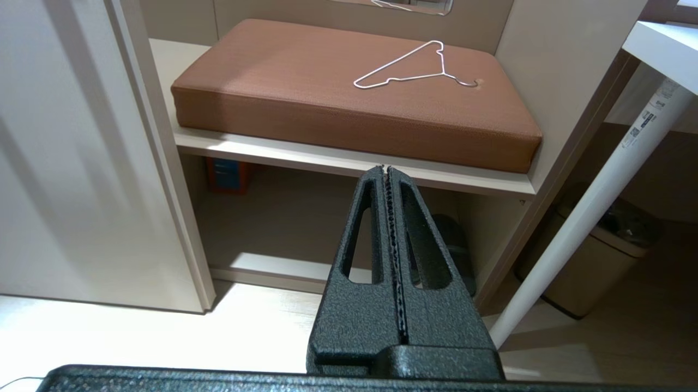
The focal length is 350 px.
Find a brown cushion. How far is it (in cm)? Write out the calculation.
Location: (265, 87)
Edges: (188, 68), (529, 115)
Size in the image = √((529 − 188)² + (115 − 68)²) = 344 px
Real size ≈ 65.7 cm
Depth = focal length × real size / size in the image = 350 × 65.7 / 344 = 66.8 cm
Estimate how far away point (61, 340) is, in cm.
75.9
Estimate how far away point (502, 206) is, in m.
0.753
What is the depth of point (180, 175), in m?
0.614
